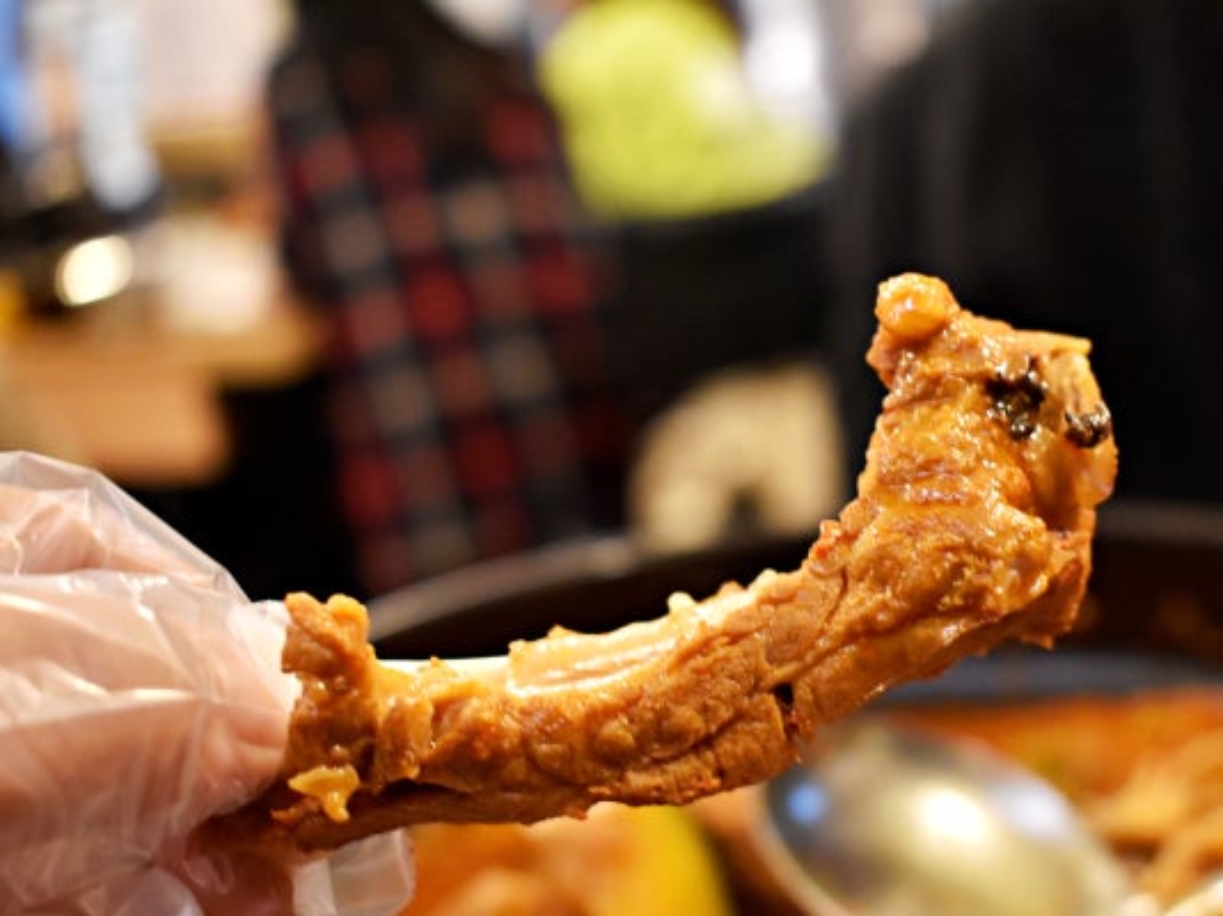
depth of the plaid shirt: 1.74 m
